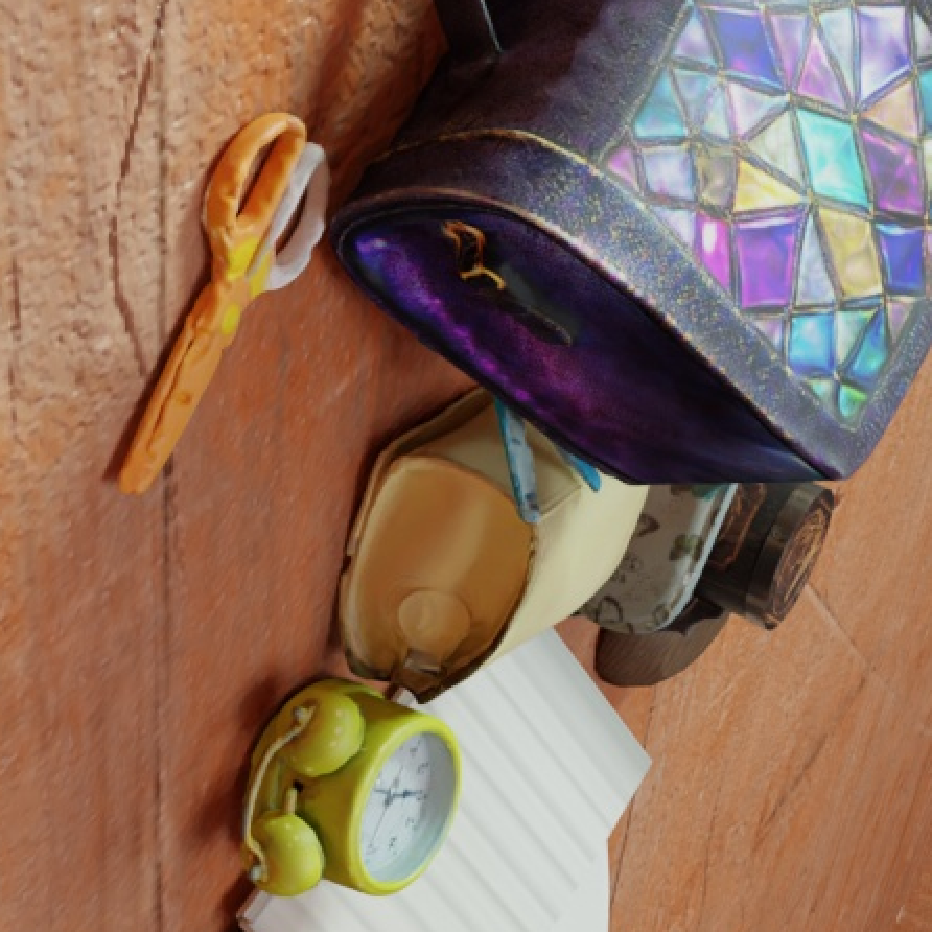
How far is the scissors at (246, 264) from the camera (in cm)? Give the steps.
Opposite edges: (261, 115), (143, 492)
Real span parallel to the image plane ≈ 12.2 cm
Span in pixels = √((261 - 143)² + (492 - 115)²) = 395 px
Focal length ≈ 1920 px
Distance = focal length × real span / span in pixels = 1920 × 12.2 / 395 = 59.3 cm
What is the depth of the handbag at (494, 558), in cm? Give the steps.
Opposite edges: (533, 424), (382, 681)
Real span parallel to the image plane ≈ 12.2 cm
Span in pixels = √((533 - 382)² + (681 - 424)²) = 298 px
Distance = focal length × real span / span in pixels = 1920 × 12.2 / 298 = 78.6 cm
